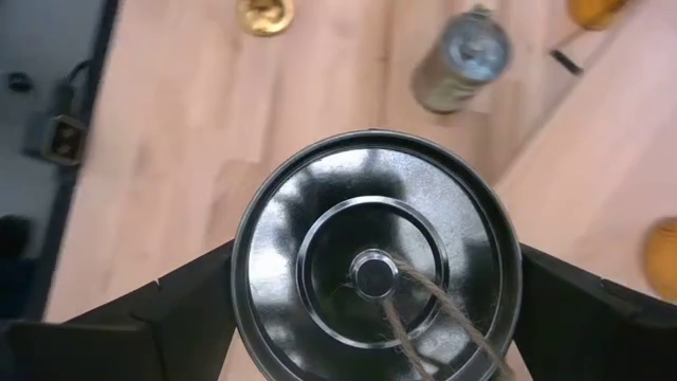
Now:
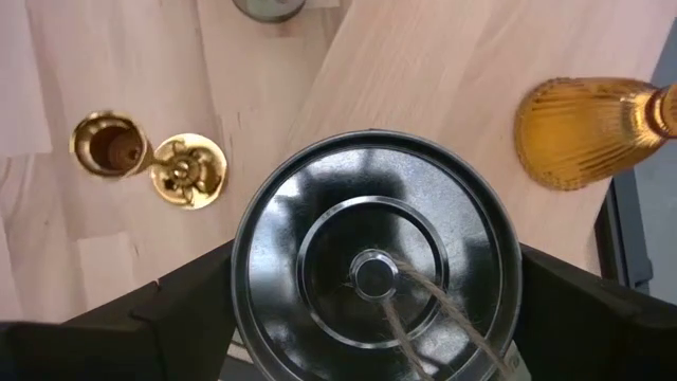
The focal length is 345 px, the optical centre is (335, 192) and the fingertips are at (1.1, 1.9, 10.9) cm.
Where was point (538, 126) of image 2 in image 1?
[662, 250]
